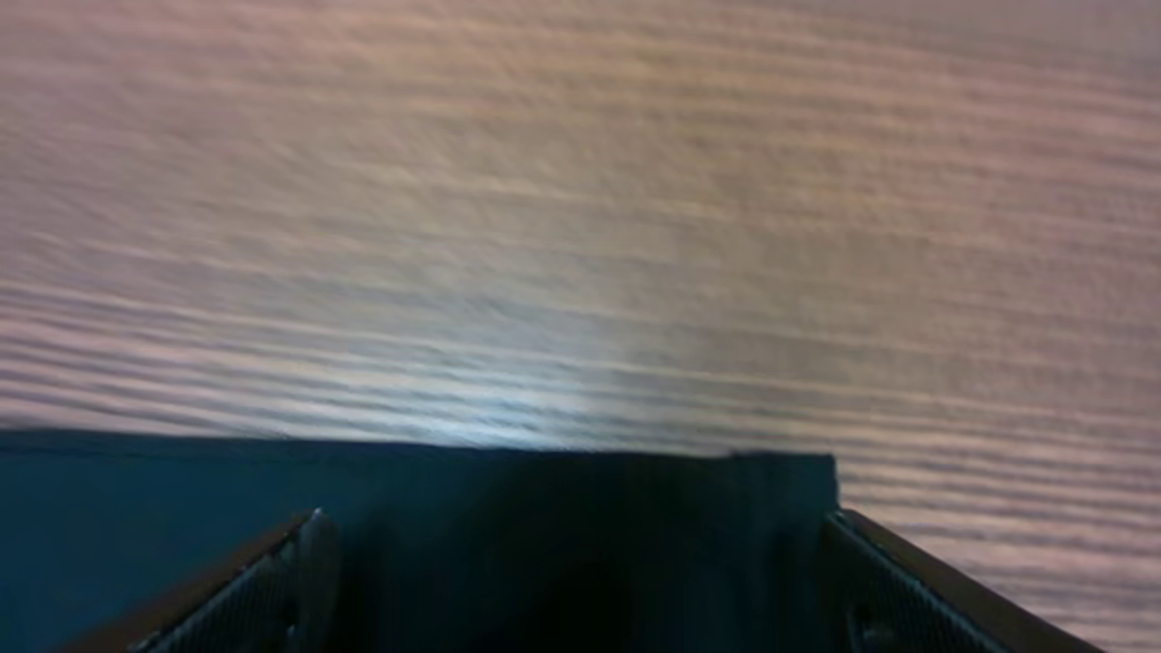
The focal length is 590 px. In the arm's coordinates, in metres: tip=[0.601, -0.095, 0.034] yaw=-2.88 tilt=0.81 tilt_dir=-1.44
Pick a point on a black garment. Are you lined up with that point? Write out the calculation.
Black garment: at (521, 550)
Spot straight below the gripper: (553, 543)
Gap right in the picture ≈ -0.007 m
Gap up in the picture ≈ -0.001 m
Picture right, in the arm's axes = (cos(yaw), sin(yaw)) = (cos(-2.88), sin(-2.88)) = (-0.966, -0.259)
Picture up, in the arm's axes = (-sin(yaw), cos(yaw)) = (0.259, -0.966)
Move = gap right × picture right + gap up × picture up = -0.007 × (-0.966, -0.259) + (-0.001) × (0.259, -0.966) = (0.007, 0.003) m
Target = tip + move = (0.601, -0.095) + (0.007, 0.003) = (0.608, -0.092) m
Length of the move = √(0.007² + 0.003²) = 0.008 m
Lined up (within 0.02 m)? 0.008 < 0.02, so yes
